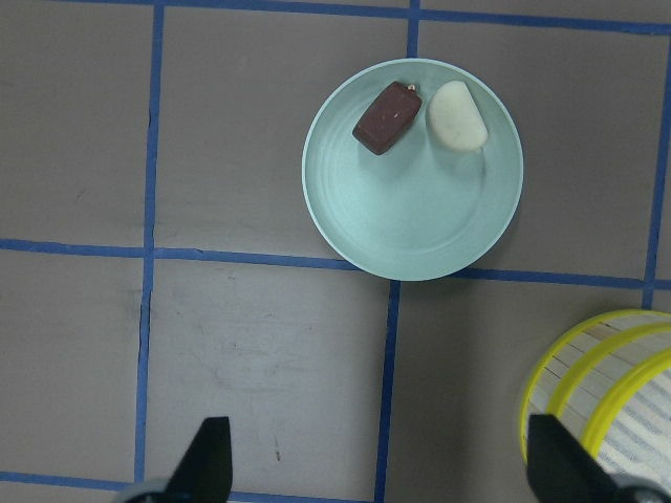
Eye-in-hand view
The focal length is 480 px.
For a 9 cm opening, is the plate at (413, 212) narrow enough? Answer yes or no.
no
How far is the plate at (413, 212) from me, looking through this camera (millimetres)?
I'd estimate 465 mm.
